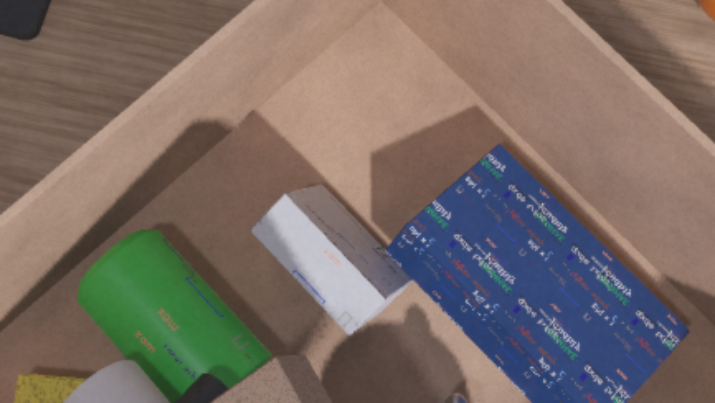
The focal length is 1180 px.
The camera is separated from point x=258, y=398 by fifty-three centimetres.
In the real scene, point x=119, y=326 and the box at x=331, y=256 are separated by thirteen centimetres, point to point.
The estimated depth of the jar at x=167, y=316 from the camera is sixty-nine centimetres.
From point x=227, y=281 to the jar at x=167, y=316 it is eight centimetres.
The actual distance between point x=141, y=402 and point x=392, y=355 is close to eighteen centimetres.
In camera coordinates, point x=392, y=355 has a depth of seventy-six centimetres.
